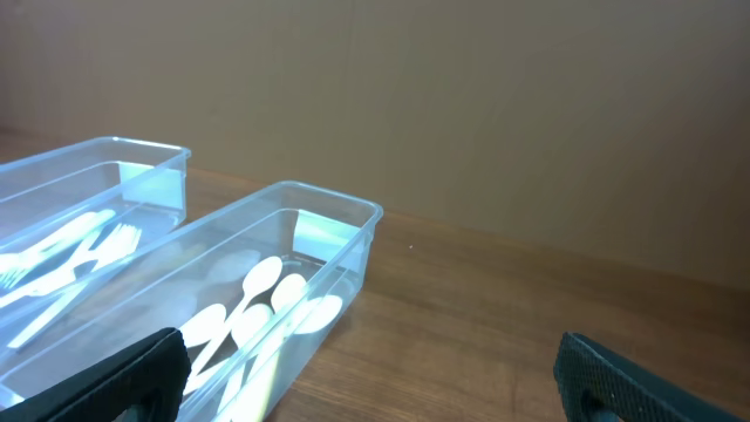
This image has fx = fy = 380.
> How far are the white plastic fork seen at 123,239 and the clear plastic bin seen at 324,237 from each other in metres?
approx 0.240 m
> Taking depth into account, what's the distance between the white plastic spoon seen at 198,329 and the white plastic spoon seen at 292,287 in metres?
They're about 0.093 m apart.
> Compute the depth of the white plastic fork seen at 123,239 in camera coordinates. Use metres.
Approximately 0.449 m.
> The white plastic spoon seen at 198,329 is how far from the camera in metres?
Around 0.333 m.
